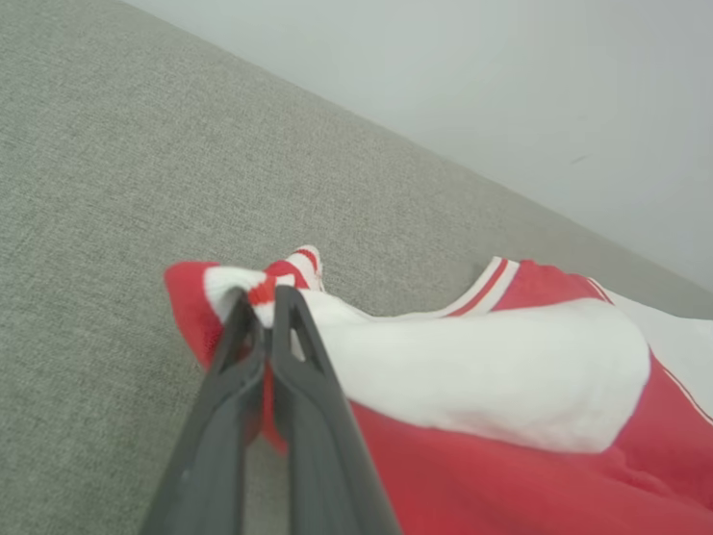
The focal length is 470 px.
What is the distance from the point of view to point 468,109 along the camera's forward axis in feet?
1.63

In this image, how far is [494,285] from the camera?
0.830 ft

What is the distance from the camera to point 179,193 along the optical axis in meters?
0.19

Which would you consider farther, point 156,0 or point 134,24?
point 156,0

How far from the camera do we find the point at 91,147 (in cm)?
18.6

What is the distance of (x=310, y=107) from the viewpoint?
31.0cm

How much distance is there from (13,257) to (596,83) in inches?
19.97

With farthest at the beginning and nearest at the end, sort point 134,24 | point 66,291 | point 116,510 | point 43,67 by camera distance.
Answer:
point 134,24 → point 43,67 → point 66,291 → point 116,510

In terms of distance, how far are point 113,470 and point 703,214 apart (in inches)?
25.27

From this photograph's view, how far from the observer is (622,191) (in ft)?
1.82

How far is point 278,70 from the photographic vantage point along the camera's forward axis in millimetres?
467

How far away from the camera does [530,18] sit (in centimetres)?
44.5

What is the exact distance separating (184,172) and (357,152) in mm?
125

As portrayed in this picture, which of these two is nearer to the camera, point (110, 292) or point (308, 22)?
point (110, 292)

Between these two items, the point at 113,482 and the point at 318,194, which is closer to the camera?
the point at 113,482

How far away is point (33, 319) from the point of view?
128 mm

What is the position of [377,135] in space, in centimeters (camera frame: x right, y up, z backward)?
(1.3, 9.0, -33.0)

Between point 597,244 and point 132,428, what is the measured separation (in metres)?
0.35

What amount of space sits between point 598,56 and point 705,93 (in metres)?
0.11

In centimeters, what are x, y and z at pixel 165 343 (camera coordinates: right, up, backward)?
(-6.3, -2.5, -14.6)

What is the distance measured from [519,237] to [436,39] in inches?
9.22

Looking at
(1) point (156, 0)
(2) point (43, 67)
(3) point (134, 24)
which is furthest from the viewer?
(1) point (156, 0)

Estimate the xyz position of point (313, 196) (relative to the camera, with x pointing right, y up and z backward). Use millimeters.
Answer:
(-22, 36, -237)
